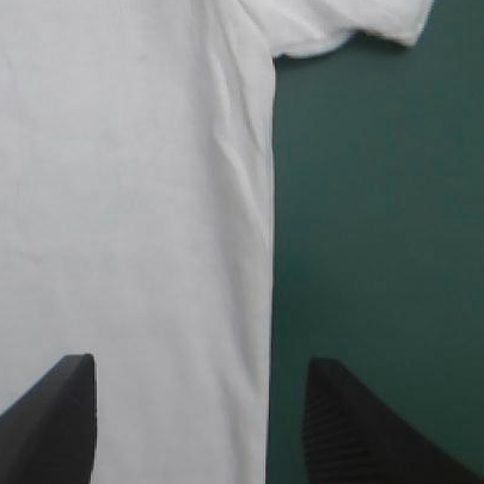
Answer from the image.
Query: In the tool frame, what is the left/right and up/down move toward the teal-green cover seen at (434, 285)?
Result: right 9.7cm, then down 2.9cm
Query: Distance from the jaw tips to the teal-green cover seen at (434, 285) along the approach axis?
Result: about 11.9cm
